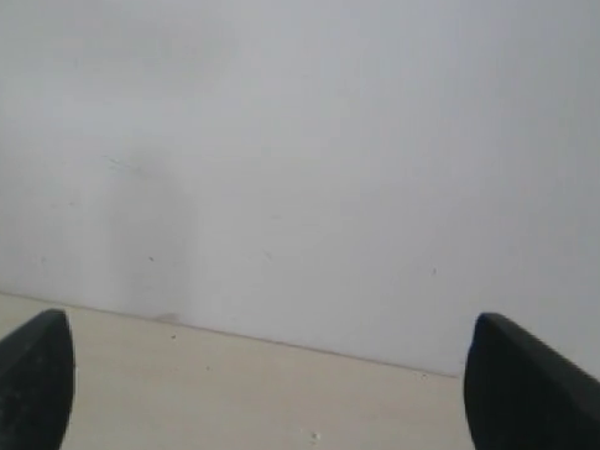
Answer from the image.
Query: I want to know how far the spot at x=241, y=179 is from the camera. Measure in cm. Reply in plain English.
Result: I'd say 44.7 cm.
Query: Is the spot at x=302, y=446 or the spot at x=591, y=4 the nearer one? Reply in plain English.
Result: The spot at x=591, y=4 is closer.
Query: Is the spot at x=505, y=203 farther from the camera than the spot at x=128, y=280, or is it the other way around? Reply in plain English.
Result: The spot at x=128, y=280 is more distant.
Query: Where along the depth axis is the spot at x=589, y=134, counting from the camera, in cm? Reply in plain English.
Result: Maybe 38.2 cm.
